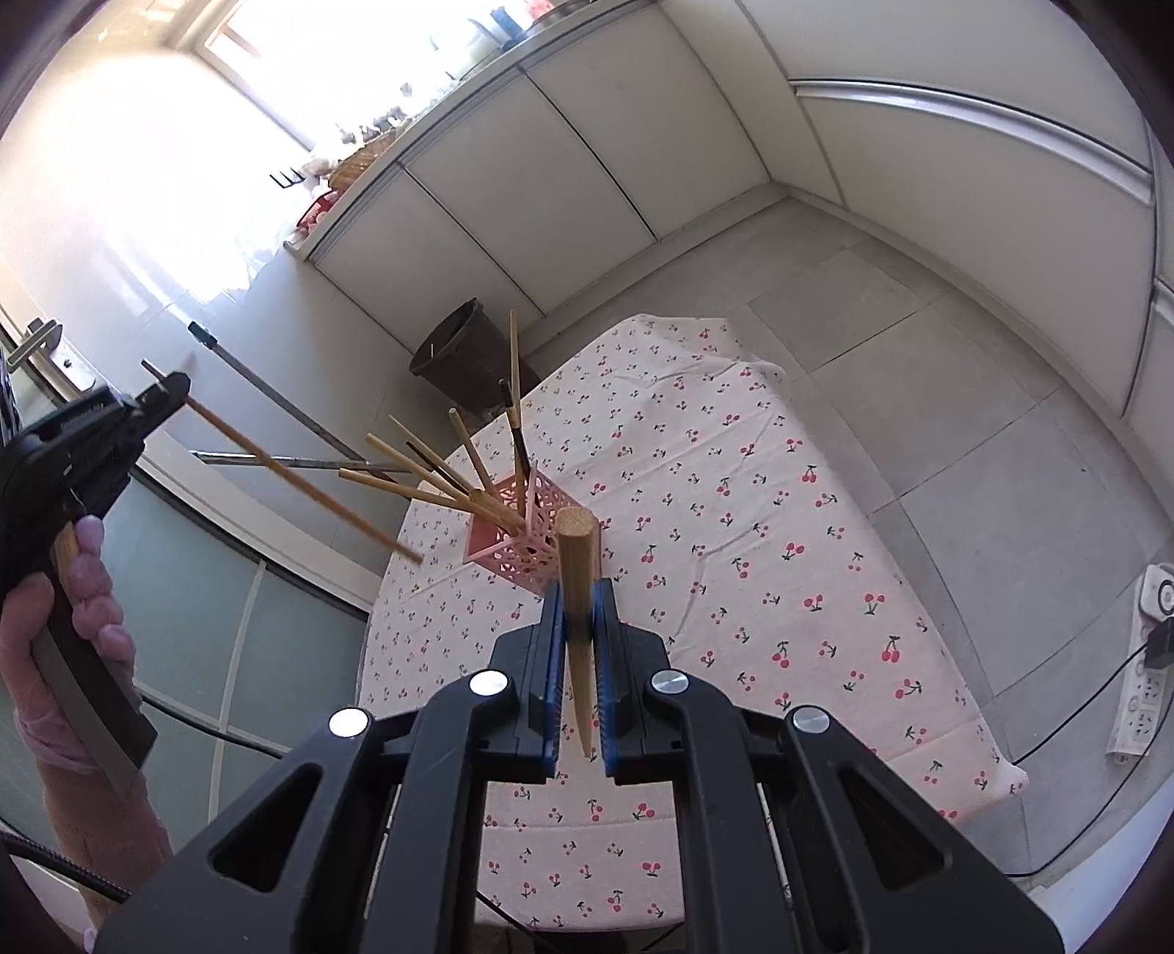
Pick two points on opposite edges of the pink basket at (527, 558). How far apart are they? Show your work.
True size ≈ 9.4 cm
Opposite edges: (501, 576), (546, 477)
Size in pixels = √((546 − 501)² + (576 − 477)²) = 109 px
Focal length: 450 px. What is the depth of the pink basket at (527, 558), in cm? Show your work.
Distance from the camera = focal length × true size ÷ size in pixels = 450 × 9.4 ÷ 109 = 38.8 cm
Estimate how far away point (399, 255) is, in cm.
108.2
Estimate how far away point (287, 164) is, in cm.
108.3
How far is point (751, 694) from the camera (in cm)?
26.2
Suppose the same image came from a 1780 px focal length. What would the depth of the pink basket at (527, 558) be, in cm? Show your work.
Distance from the camera = focal length × true size ÷ size in pixels = 1780 × 9.4 ÷ 109 = 153.5 cm
